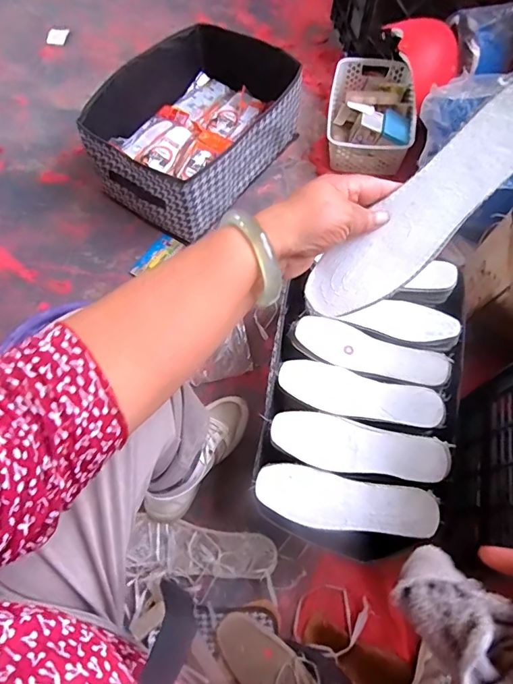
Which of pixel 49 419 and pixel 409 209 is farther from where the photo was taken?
pixel 409 209

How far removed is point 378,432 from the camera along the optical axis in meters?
0.609

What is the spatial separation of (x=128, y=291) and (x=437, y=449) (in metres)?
0.475

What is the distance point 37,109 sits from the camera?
1.177 m

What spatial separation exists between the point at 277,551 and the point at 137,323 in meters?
0.570

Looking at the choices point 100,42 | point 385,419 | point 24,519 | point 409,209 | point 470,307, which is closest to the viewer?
point 24,519

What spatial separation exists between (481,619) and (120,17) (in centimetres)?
165.6

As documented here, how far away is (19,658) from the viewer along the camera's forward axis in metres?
0.213

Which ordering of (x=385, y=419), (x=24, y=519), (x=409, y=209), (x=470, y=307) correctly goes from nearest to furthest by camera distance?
(x=24, y=519) → (x=409, y=209) → (x=385, y=419) → (x=470, y=307)

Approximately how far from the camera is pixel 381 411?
0.636 meters

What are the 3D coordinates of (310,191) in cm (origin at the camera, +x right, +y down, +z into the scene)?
(4.0, -11.1, 32.2)

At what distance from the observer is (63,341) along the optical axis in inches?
10.89

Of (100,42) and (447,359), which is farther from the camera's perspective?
(100,42)

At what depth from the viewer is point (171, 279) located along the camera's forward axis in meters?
0.296

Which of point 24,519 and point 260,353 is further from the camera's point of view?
point 260,353

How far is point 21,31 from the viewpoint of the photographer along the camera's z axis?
1.277 metres

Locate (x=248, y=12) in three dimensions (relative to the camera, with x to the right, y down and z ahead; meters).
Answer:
(-0.025, -0.995, 1.327)

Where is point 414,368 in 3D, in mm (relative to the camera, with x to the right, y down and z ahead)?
(236, 40, 659)

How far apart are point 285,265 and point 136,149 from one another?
0.828 m

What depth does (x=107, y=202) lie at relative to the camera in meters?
1.029

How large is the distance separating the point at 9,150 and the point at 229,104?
0.583 m

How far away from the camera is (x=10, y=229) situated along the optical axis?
3.306 feet

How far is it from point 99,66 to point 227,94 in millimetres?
417
